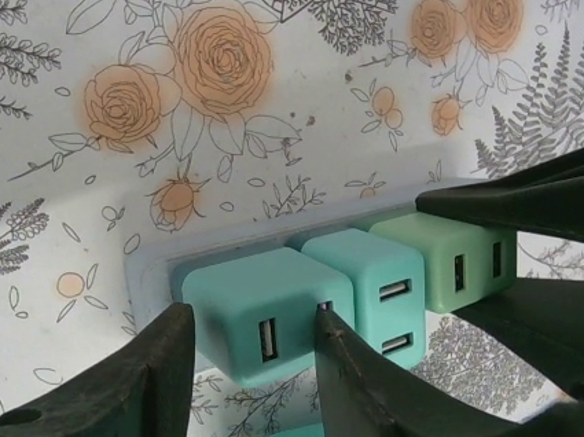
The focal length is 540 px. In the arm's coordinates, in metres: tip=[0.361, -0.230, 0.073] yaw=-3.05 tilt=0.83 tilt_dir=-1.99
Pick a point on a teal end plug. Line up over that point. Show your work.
Teal end plug: at (260, 312)
Where the gripper would land: (252, 317)
Offset right in the image: about -0.001 m
Offset up in the image: about 0.003 m
Image right, in the arm's axes = (cos(yaw), sin(yaw)) = (cos(-3.05), sin(-3.05)) = (-0.996, -0.091)
Image up, in the arm's axes = (-sin(yaw), cos(yaw)) = (0.091, -0.996)
Move = offset right * image right + offset up * image up = -0.001 * (-0.996, -0.091) + 0.003 * (0.091, -0.996) = (0.001, -0.003) m
Target = tip + move = (0.361, -0.230) + (0.001, -0.003) = (0.362, -0.233) m
Distance to move = sqrt(0.001^2 + (-0.003)^2) = 0.003 m
Lined up before the move (within 0.02 m)? 0.003 < 0.02, so yes
